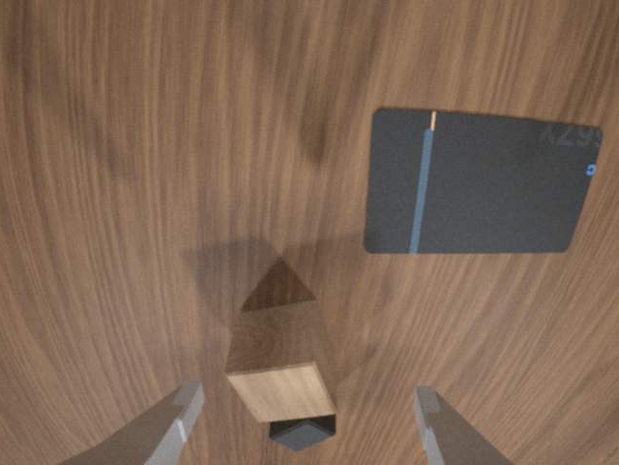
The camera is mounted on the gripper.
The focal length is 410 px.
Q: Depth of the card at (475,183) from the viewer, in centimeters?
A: The depth is 13.3 centimeters.
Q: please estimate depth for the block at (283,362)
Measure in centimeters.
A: Around 13.9 centimeters.
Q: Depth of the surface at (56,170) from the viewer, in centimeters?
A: Approximately 13.7 centimeters.
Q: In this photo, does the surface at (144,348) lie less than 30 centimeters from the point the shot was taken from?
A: Yes
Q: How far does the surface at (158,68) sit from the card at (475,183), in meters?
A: Approximately 0.111 meters.
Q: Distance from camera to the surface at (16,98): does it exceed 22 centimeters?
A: No
